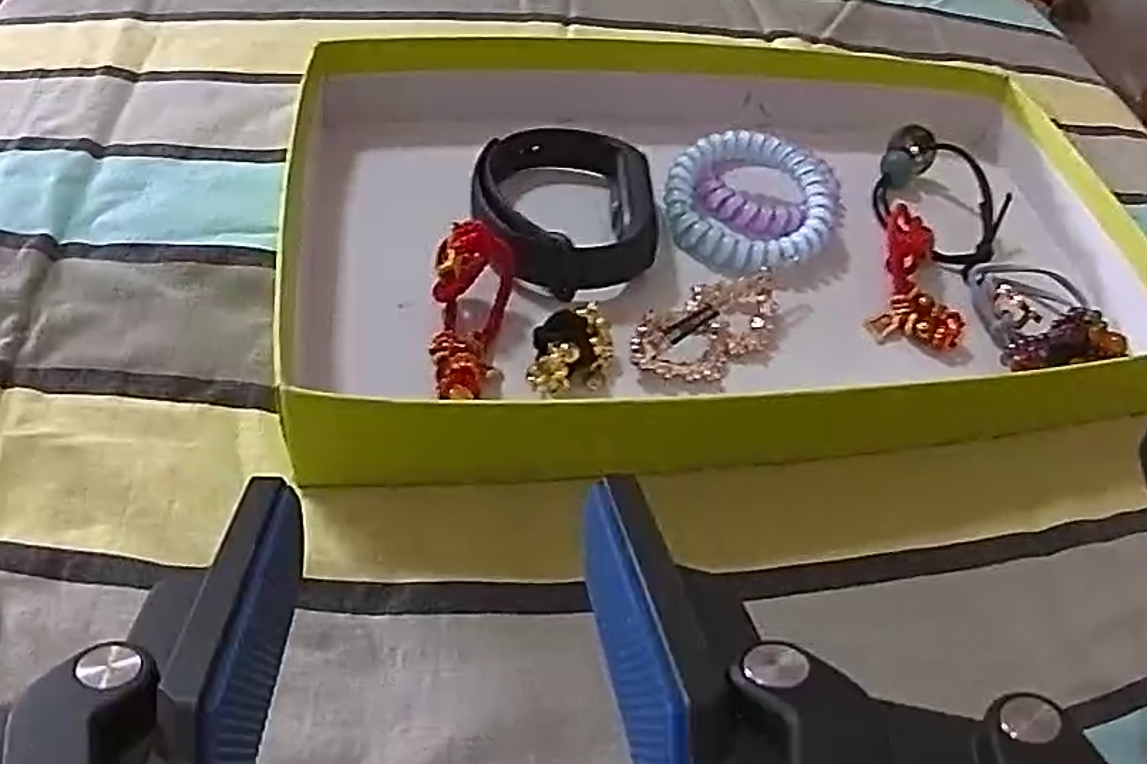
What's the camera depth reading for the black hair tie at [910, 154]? Roughly 11.3 inches.
